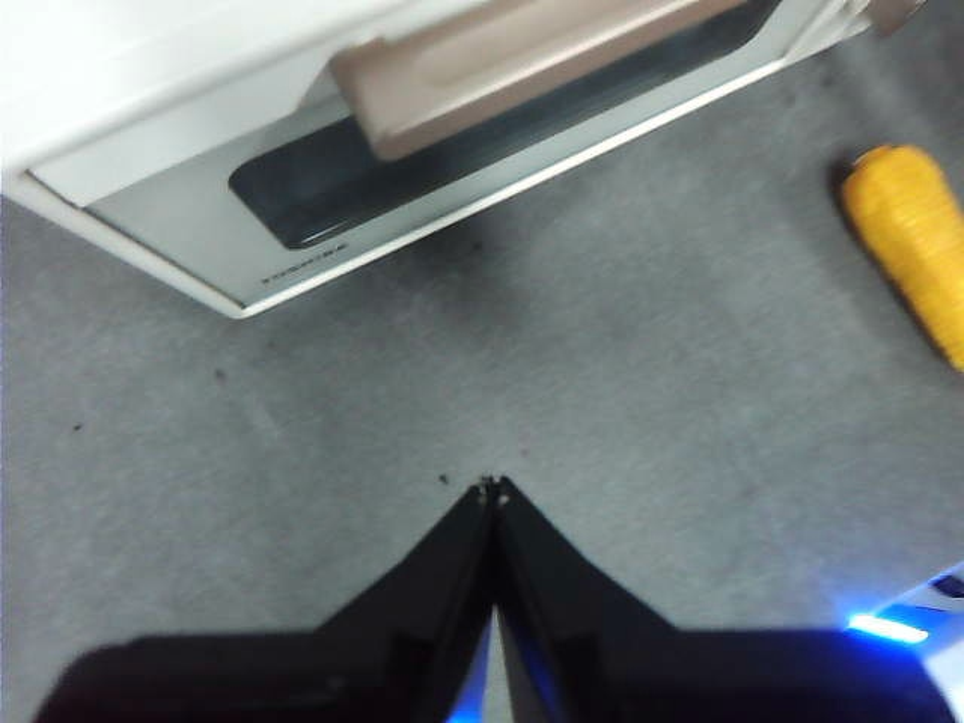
Could you tell me how far to the left or right the door lettering at pixel (306, 262) is from the fingers? Use inches. Use a full sentence. Answer: The side offset from the fingertips to the door lettering at pixel (306, 262) works out to 3.2 inches to the left.
Please estimate the fingertips' distance from the handle at pixel (527, 68). Use inches. Use a full sentence. Answer: Measured at the fingertips, my distance to the handle at pixel (527, 68) is 4.4 inches.
Would moving the gripper 3 inches in its pointing direction leave it still before the door lettering at pixel (306, 262)? Answer yes or no. Answer: yes
Is the corn at pixel (910, 249) on the gripper's right or left side? Use a full sentence. Answer: Measured against the claw, the corn at pixel (910, 249) lies right.
Where along the depth axis is the corn at pixel (910, 249), counting from the camera? Use inches. Use a full sentence. Answer: In this image, the depth of the corn at pixel (910, 249) is roughly 13.5 inches.
